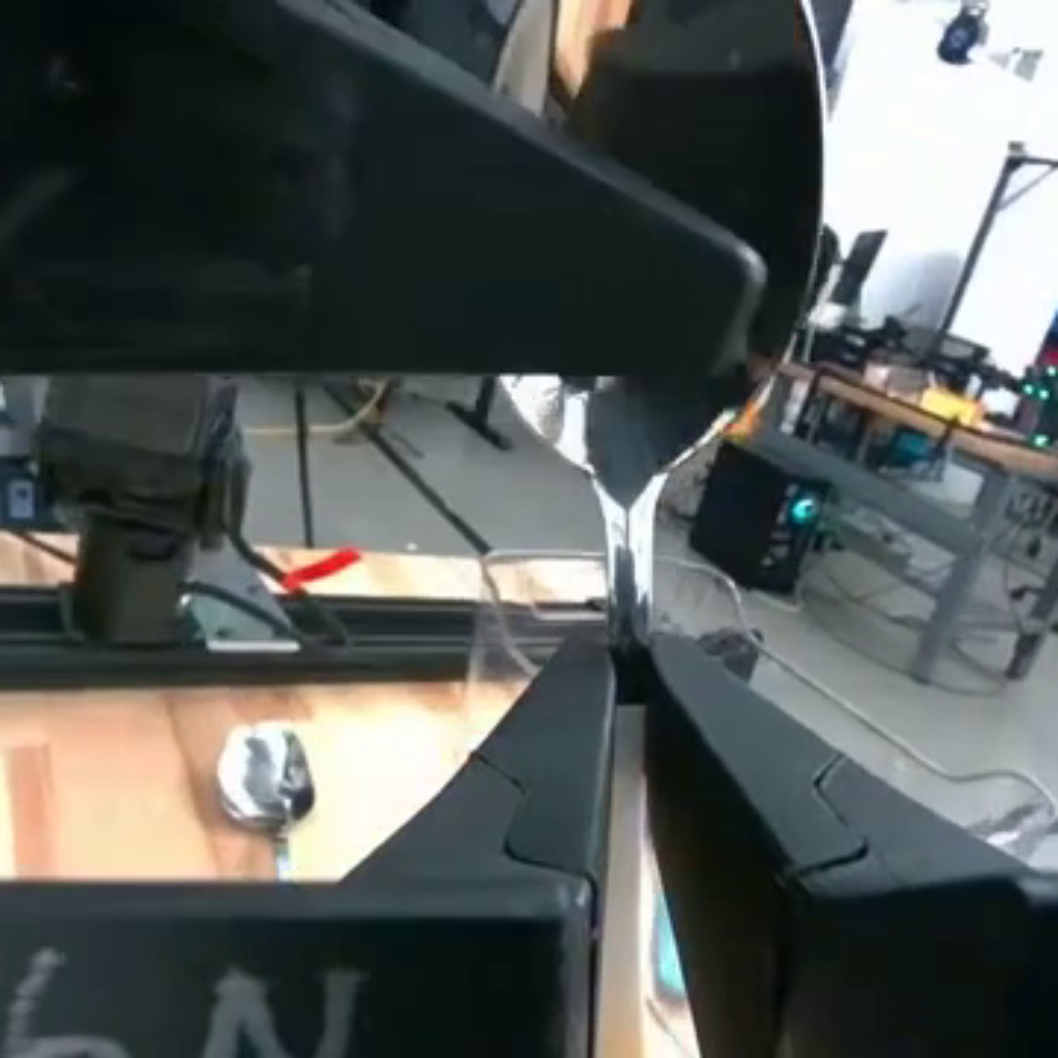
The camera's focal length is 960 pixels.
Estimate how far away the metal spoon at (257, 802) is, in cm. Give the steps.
Actual size ≈ 3.8 cm
Endpoints: (221, 802), (312, 802)
Size in the image = 312 − 221 = 91 px
Distance from the camera = focal length × actual size / size in the image = 960 × 3.8 / 91 = 40.1 cm
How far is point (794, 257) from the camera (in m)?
0.110
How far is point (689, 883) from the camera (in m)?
0.086
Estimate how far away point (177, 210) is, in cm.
8.5
